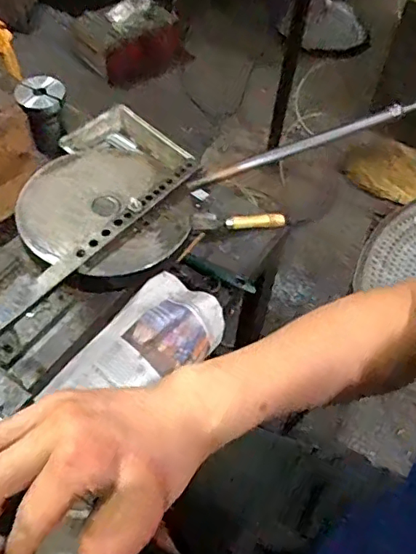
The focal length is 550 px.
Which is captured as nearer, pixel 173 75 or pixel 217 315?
pixel 217 315

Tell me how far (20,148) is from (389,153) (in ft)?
5.073

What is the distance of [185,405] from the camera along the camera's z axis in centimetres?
30.6

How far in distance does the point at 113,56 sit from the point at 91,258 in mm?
1806

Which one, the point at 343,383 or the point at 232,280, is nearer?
the point at 343,383

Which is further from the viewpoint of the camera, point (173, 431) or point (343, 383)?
point (343, 383)

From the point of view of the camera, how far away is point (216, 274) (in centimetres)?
72.9

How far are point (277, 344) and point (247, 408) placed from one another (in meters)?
0.050

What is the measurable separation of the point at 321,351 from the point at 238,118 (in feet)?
5.894

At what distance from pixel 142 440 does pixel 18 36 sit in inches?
87.50

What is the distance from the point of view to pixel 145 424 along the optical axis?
0.288 m

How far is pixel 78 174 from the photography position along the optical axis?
0.646 metres

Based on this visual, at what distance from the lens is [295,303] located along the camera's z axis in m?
1.594

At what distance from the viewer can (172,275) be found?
2.337ft

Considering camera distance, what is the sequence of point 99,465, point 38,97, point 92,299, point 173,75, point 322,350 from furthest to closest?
point 173,75 > point 38,97 > point 92,299 > point 322,350 > point 99,465

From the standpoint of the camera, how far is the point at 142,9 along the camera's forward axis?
2136 mm

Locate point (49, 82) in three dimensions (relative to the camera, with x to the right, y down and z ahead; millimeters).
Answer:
(-232, -285, 810)

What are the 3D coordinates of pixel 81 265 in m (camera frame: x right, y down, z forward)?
(-0.127, -0.011, 0.559)

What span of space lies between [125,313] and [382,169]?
1479 millimetres

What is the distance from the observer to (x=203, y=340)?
27.12 inches

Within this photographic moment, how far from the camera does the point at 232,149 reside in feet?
6.221

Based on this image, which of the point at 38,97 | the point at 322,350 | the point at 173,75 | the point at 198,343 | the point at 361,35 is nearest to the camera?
the point at 322,350

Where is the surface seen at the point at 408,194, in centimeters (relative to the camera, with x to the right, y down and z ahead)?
(69.0, -28.4, 188.4)
